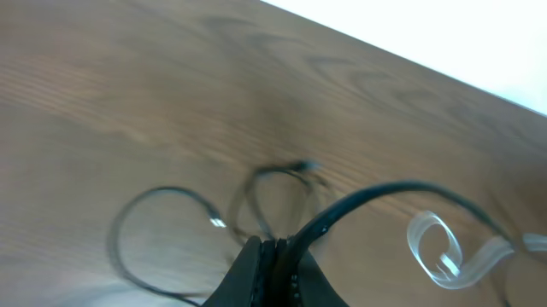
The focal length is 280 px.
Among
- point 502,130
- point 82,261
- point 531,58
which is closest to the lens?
point 82,261

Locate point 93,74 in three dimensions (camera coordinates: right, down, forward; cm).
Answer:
(-27.5, -12.0, 41.6)

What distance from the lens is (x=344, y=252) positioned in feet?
1.419

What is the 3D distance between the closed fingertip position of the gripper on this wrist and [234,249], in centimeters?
31.9

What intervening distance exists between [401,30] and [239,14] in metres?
0.318

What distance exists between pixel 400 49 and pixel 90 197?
2.061 feet

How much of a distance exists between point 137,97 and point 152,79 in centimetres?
3.9

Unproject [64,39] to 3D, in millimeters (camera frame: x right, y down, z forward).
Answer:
(-323, -175, 420)

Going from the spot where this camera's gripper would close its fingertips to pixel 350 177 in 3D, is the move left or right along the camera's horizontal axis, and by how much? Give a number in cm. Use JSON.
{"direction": "right", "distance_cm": 13.0}

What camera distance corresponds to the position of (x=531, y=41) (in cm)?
51.3

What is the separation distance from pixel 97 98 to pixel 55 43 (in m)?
0.112

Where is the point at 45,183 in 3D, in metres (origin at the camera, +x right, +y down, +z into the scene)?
(-0.298, 0.039, 0.355)

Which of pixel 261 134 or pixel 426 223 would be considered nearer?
pixel 261 134

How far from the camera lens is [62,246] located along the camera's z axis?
0.340 metres

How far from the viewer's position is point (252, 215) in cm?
41.3

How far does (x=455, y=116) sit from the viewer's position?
59.2cm

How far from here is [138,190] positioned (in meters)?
0.382

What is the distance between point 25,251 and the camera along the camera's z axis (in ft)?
1.077

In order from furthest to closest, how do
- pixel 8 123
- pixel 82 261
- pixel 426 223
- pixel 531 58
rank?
pixel 531 58
pixel 426 223
pixel 8 123
pixel 82 261

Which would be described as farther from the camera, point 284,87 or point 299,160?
point 284,87

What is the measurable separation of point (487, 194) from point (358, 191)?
0.954 feet

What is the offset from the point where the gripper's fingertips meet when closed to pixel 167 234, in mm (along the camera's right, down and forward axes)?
(-146, 76, 279)

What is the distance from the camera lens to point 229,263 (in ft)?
1.261

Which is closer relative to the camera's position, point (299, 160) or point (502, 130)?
point (299, 160)

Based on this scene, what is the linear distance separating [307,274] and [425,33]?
61.7cm

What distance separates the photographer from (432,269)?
0.464 metres

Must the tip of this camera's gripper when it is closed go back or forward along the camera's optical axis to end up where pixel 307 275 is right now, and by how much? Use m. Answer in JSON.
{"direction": "back", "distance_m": 0.028}
